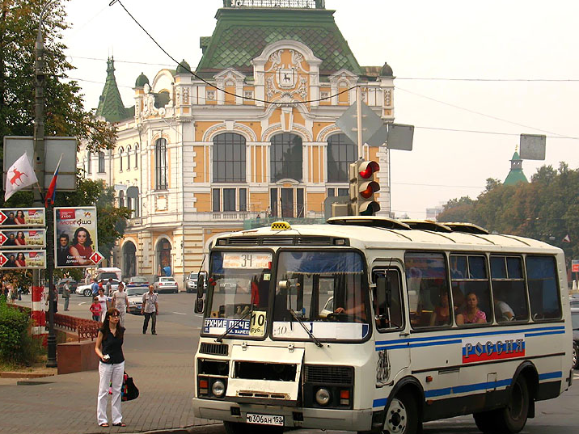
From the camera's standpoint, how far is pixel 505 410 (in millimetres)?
13172

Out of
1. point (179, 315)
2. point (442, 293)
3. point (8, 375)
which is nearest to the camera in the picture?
point (442, 293)

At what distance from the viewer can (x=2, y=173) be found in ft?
87.5

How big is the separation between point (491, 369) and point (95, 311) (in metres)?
22.1

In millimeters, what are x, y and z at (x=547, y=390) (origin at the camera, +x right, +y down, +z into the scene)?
(3943, 2653, 14052)

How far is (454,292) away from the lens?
12202mm

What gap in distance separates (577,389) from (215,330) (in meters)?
10.4

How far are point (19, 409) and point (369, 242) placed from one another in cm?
668

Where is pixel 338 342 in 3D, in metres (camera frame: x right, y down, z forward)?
(0.55, 1.40, 10.29)

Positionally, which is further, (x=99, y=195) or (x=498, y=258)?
(x=99, y=195)

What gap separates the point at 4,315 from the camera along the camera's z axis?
20.9 meters

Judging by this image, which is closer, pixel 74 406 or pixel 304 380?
pixel 304 380

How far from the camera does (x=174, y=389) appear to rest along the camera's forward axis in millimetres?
17466

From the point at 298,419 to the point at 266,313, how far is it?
4.20ft

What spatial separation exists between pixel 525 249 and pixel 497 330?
5.65 ft

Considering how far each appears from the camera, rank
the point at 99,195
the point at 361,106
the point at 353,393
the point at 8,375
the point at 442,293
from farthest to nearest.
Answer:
1. the point at 99,195
2. the point at 361,106
3. the point at 8,375
4. the point at 442,293
5. the point at 353,393

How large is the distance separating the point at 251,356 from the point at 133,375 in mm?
10026

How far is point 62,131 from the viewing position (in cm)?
2859

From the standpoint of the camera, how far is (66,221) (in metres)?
21.0

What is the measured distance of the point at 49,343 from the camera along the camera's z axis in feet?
66.1

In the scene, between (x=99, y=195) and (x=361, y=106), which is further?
(x=99, y=195)

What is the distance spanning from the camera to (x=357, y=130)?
22.7 m

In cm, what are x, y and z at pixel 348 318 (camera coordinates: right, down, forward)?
(66, 114, 1038)
